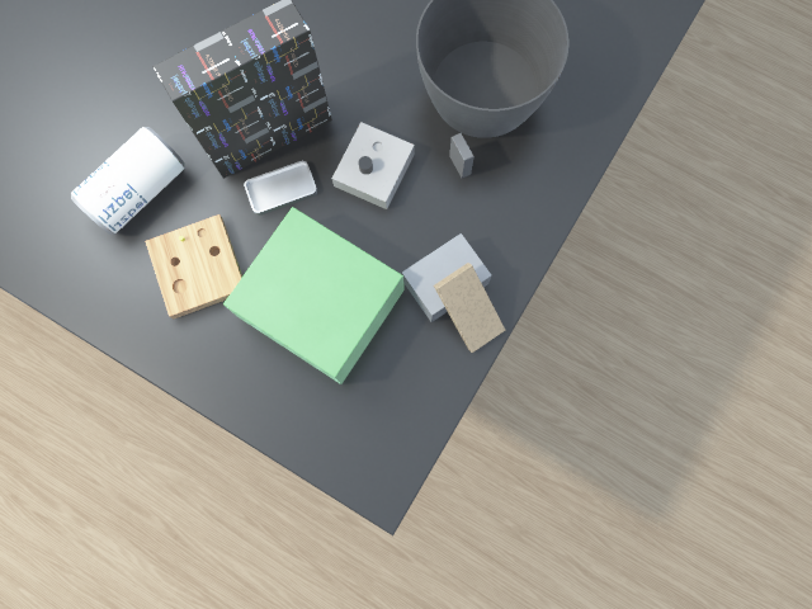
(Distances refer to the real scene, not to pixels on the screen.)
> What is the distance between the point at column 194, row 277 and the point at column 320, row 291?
about 16.6 cm
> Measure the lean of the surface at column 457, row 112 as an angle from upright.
about 7 degrees
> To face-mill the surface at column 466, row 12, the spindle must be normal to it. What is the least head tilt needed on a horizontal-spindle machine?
about 11 degrees
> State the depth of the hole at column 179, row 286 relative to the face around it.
about 0.6 cm
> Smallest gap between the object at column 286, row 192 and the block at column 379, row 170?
about 2.1 cm
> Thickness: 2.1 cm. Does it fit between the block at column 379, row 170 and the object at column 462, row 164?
yes
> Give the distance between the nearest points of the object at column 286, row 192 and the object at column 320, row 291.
about 3.0 cm
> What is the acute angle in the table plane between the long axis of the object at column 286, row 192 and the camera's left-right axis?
about 20 degrees
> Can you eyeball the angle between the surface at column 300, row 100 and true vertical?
about 0 degrees
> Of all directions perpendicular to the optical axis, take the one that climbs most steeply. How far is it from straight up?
about 78 degrees
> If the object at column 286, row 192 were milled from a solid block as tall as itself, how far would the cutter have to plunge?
about 0.8 cm
